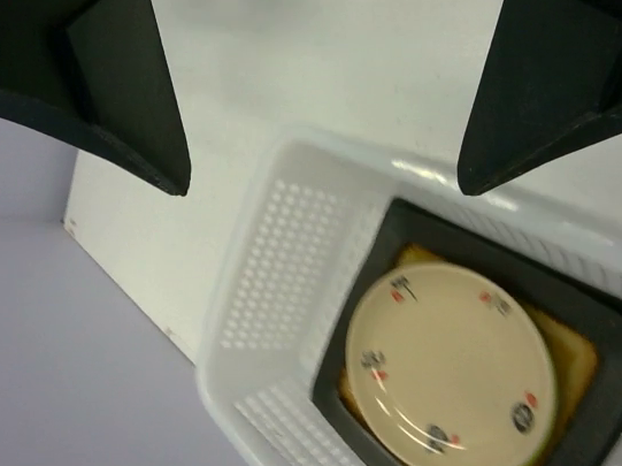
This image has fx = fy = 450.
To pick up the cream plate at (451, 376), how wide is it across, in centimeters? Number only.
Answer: 15.1
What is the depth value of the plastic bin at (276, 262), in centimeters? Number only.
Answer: 40.3
